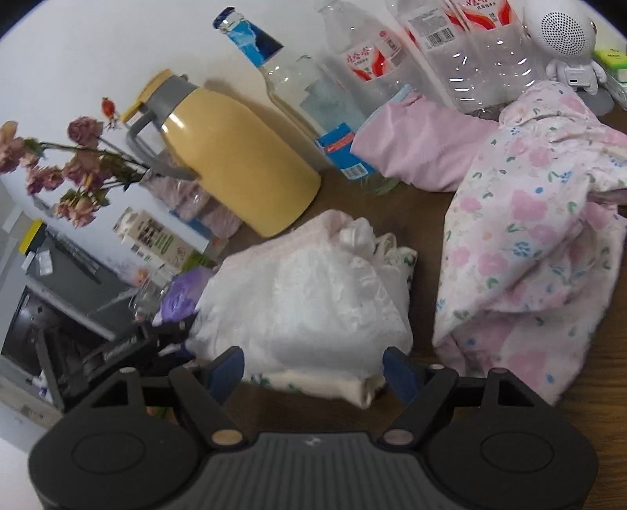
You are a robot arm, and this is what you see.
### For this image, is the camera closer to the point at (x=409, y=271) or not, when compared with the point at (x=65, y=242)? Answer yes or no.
Yes

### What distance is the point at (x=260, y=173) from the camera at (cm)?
38.4 cm

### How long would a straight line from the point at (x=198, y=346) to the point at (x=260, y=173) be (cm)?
25.6 cm

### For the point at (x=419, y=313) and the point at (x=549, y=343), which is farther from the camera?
The point at (x=419, y=313)

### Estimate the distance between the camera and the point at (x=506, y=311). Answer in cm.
13.4 cm

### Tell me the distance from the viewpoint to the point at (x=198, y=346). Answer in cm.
23.9 cm

